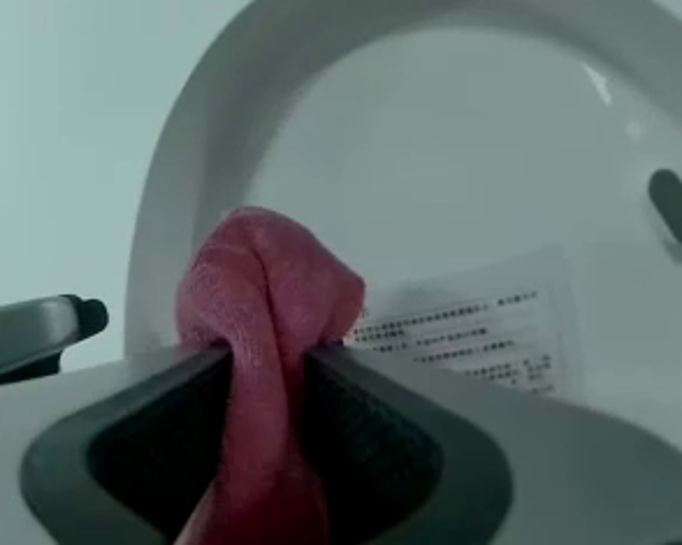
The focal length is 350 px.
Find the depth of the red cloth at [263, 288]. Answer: Approximately 11.4 centimetres.
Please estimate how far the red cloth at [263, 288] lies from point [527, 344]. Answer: Approximately 14.7 centimetres.
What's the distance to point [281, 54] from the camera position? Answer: The depth is 17.2 centimetres.
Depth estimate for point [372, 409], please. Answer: About 8.7 centimetres.
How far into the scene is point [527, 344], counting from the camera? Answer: About 18.7 centimetres from the camera.
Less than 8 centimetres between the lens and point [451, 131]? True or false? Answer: false
